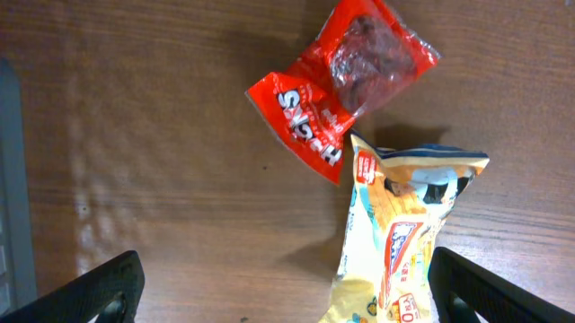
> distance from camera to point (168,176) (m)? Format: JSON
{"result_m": 0.295}
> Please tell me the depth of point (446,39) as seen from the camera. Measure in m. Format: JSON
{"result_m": 0.278}
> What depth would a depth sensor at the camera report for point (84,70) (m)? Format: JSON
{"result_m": 0.273}
